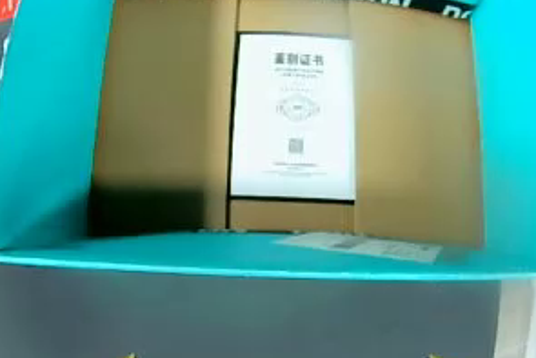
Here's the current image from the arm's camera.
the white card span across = 112 millimetres.
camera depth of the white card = 346 millimetres.
